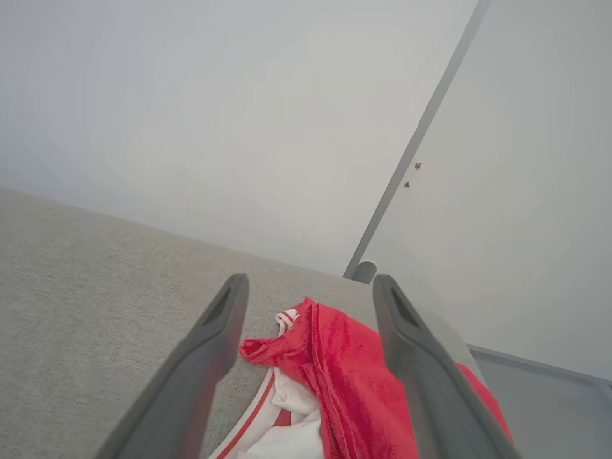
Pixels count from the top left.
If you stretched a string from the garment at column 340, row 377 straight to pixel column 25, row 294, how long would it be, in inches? 9.9
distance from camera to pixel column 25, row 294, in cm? 24.3
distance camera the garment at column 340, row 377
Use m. 0.222
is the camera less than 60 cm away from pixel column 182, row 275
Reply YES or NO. YES.
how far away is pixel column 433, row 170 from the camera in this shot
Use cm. 55.0
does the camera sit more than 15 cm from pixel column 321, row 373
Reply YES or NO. YES.
